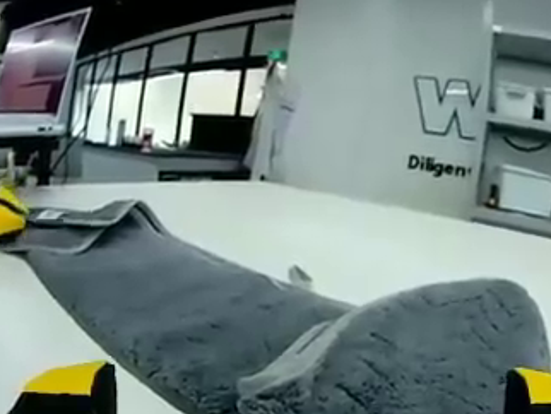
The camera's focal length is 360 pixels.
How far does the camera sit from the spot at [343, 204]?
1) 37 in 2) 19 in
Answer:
1
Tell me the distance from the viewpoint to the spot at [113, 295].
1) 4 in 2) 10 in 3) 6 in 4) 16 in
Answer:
2
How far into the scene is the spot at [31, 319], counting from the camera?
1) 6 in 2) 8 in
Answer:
2
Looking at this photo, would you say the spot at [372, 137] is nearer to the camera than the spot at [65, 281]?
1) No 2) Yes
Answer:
1
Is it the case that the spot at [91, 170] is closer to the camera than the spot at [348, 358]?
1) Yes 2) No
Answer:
2
